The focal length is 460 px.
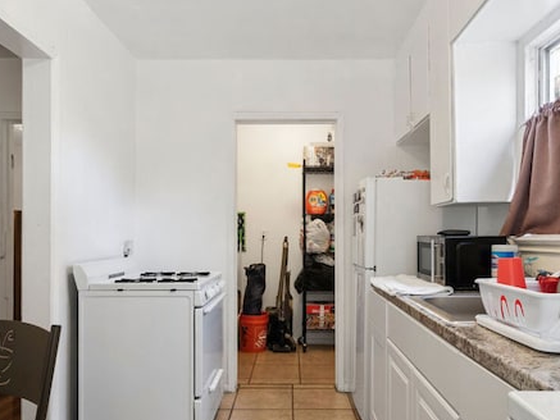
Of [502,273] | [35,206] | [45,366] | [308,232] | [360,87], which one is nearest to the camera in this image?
[45,366]

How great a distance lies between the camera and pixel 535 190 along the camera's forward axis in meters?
1.98

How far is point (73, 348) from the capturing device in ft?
8.08

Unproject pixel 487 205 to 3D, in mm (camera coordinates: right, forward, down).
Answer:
(1206, 2639, -24)

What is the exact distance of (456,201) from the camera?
2237mm

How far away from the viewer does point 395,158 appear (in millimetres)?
3399

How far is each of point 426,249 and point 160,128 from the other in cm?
212

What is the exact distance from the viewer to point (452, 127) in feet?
7.35

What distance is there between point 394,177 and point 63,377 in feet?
7.03

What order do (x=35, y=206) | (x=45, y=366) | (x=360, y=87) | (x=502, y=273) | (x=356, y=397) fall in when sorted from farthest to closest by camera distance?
(x=360, y=87), (x=356, y=397), (x=35, y=206), (x=502, y=273), (x=45, y=366)

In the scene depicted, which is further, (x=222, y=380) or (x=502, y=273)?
(x=222, y=380)

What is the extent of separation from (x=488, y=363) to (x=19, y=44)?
2.26 meters

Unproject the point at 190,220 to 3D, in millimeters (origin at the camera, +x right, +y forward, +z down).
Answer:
(-663, 3439, 85)

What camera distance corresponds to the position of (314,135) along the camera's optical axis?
5059 millimetres

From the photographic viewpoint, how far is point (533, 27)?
2093 millimetres

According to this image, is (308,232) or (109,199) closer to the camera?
(109,199)

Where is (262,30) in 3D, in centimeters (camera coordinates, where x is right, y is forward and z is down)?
(-11, 302, -115)

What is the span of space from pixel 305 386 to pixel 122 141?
2.21 meters

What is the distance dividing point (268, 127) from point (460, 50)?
299 centimetres

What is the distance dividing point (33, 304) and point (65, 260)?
0.84 feet

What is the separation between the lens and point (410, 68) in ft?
9.74

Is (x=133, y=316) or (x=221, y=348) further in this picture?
(x=221, y=348)

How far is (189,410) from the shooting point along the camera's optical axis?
2327mm
